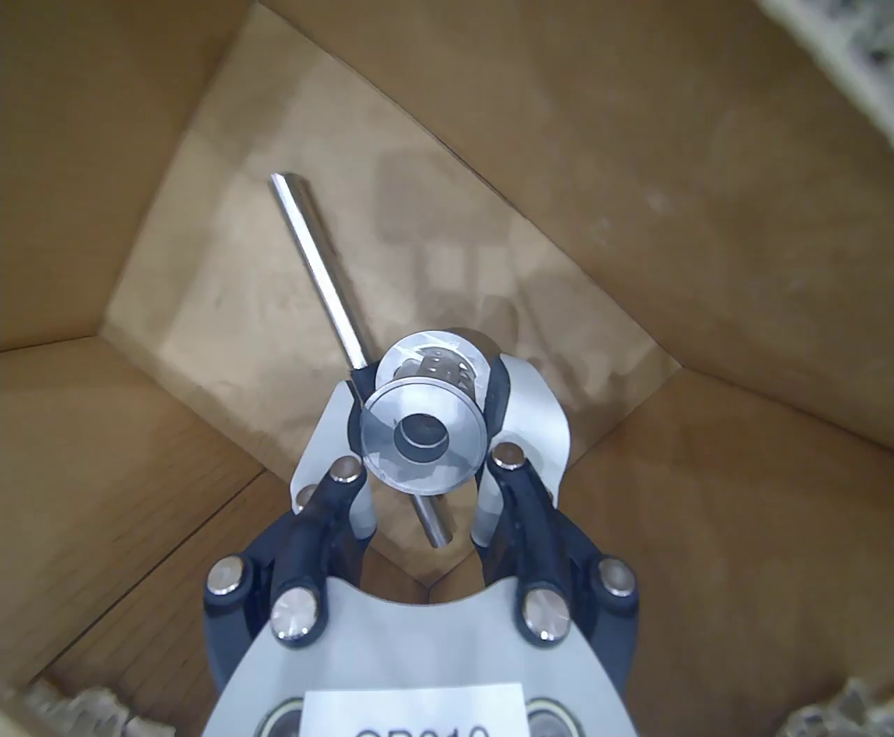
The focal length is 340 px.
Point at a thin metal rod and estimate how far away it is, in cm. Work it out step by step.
Position in the image: (296, 203)
Endpoints: (284, 174), (363, 367)
Span in pixels = √((363 - 284)² + (367 - 174)²) = 209 px
Real span ≈ 11.3 cm
Distance from the camera = focal length × real span / span in pixels = 340 × 11.3 / 209 = 18.4 cm
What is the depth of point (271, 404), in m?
0.223
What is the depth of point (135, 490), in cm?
17.3
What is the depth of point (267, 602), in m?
0.068
